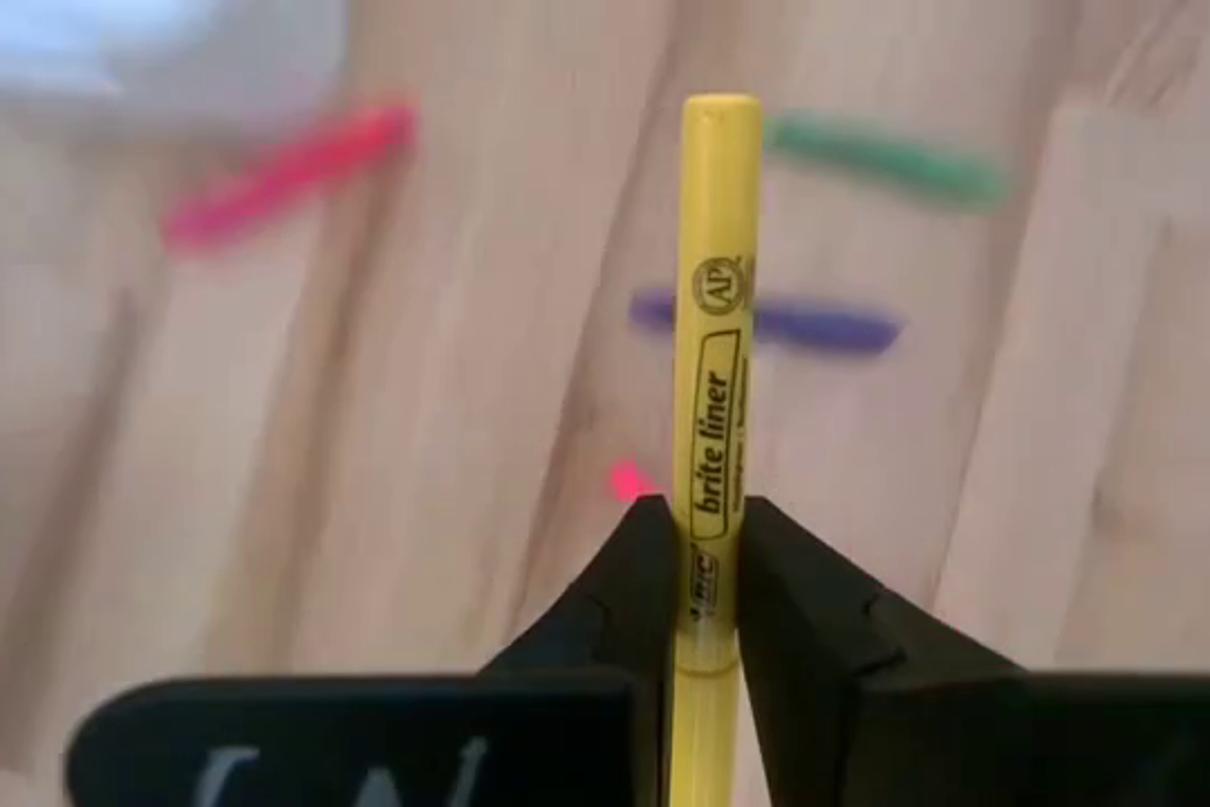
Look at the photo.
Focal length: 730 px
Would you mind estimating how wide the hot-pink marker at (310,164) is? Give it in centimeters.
Around 1.8 cm.
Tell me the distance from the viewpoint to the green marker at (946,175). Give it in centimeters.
Around 25.1 cm.
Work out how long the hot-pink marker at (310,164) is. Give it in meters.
Around 0.090 m.
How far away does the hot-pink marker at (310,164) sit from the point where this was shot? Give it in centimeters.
Around 23.4 cm.
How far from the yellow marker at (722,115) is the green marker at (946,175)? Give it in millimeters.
Around 205 mm.
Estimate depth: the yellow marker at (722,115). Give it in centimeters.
Around 7.8 cm.
